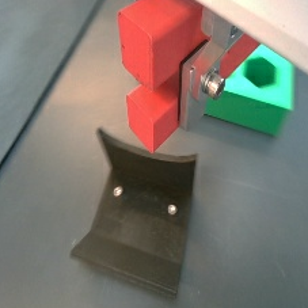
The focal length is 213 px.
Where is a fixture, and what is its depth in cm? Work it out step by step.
Pixel: (141, 218)
Edges: (99, 204), (187, 223)
Span in pixels = sqrt((187 - 99)**2 + (223 - 204)**2) = 90 px
Actual span ~ 11.7 cm
Distance = focal length * actual span / span in pixels = 213 * 11.7 / 90 = 27.7 cm
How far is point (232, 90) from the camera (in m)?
0.303
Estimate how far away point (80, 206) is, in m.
0.291
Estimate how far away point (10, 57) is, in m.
0.352
